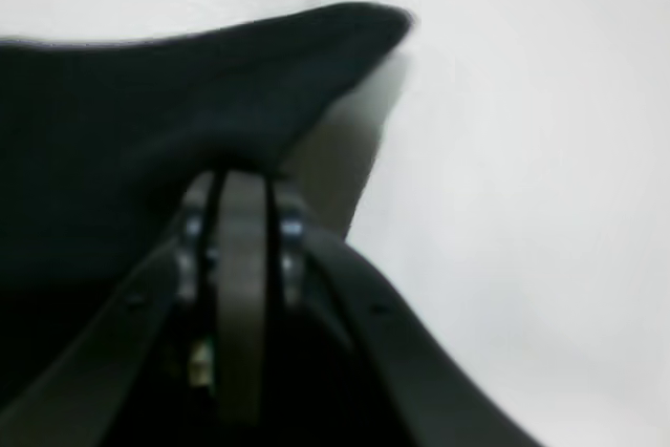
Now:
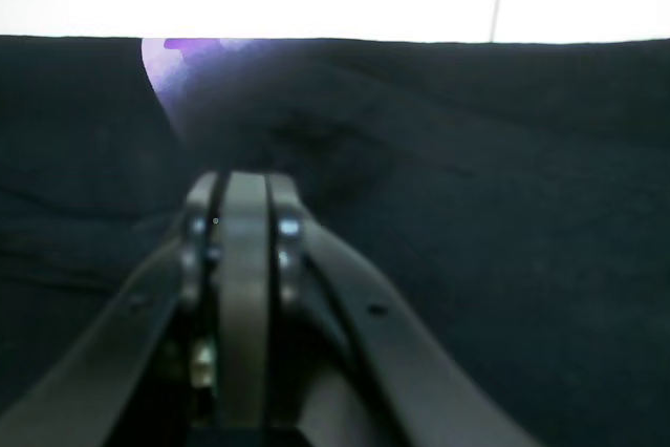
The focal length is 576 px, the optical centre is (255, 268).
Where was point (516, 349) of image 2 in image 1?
out of view
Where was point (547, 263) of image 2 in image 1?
out of view
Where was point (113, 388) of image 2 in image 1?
on the gripper
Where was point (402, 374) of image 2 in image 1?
on the gripper
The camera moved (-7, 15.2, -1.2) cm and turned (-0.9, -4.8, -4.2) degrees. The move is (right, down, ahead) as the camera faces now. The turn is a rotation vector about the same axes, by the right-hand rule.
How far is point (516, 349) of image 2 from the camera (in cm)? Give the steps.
In image 1: out of view, so can't triangulate
Depth by eye ≈ 16.2 cm
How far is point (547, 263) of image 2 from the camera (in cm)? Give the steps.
In image 1: out of view, so can't triangulate
Depth by eye ≈ 16.6 cm
